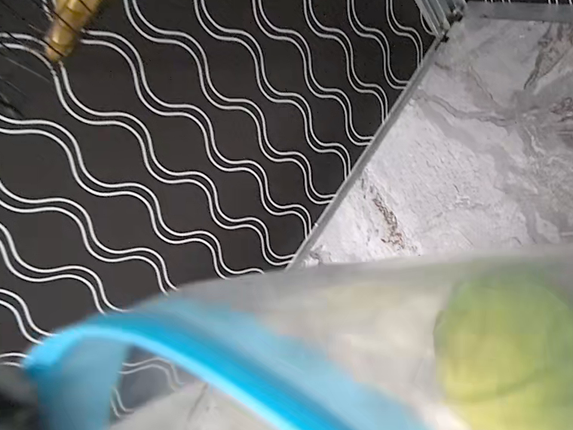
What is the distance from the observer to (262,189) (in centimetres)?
55.4

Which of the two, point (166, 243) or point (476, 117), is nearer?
point (476, 117)

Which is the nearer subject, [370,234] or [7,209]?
[7,209]

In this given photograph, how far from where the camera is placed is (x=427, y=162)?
473 mm

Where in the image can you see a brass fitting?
(80,0)

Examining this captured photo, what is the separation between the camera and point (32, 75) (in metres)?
0.420

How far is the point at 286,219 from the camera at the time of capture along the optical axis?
58.1 cm

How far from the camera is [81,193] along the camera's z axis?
0.459 metres

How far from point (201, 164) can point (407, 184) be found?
19.8cm

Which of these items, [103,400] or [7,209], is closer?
[103,400]

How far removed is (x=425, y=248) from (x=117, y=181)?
27.2 centimetres

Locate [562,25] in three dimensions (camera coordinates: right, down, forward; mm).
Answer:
(260, -167, 446)

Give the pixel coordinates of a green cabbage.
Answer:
[522,356]

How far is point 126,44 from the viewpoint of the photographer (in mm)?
448

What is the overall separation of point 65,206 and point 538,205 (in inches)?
15.11

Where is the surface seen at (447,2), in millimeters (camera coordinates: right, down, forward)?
(191, -232, 579)

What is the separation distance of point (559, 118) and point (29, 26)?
41.4cm

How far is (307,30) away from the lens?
53.5 cm

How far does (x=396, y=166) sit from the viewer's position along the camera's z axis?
49.7 centimetres
